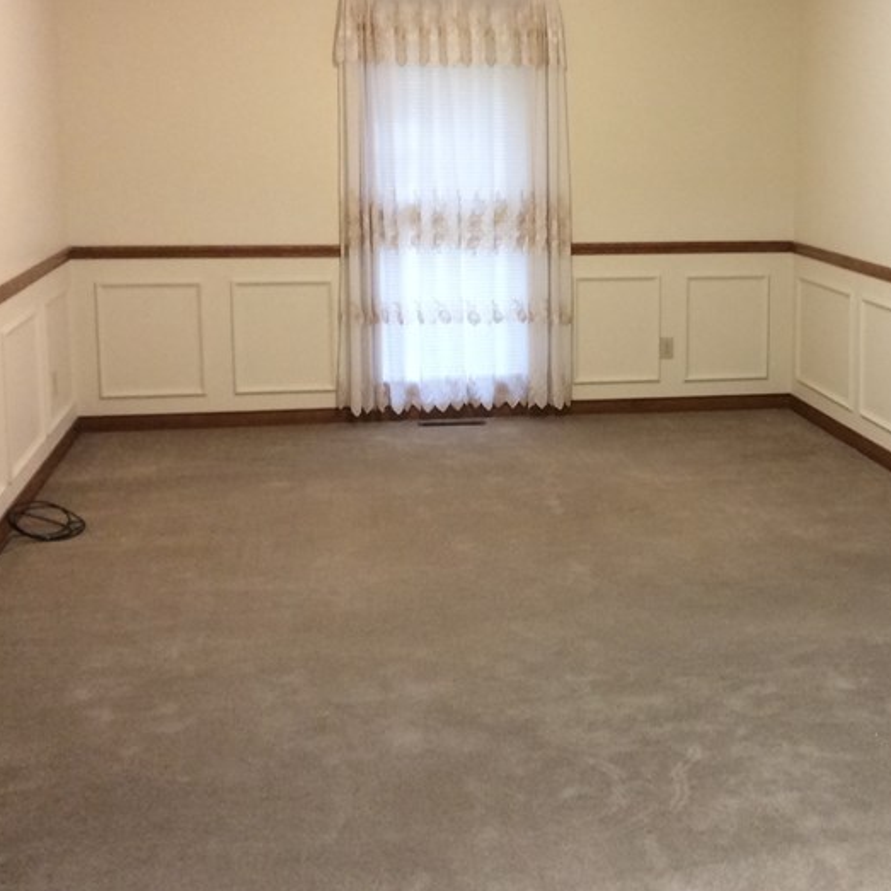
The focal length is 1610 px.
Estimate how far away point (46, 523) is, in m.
5.917
